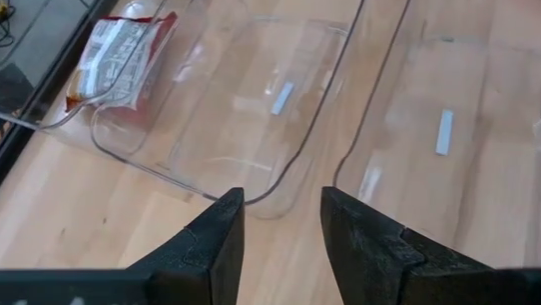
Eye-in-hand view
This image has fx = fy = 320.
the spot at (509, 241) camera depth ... 257 millimeters
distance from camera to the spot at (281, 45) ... 375 millimeters
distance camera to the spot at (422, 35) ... 343 millimeters
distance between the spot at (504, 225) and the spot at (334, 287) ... 142 millimeters
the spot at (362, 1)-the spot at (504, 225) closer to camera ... the spot at (504, 225)
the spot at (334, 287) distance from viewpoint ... 268 millimeters
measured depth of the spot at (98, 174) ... 358 millimeters
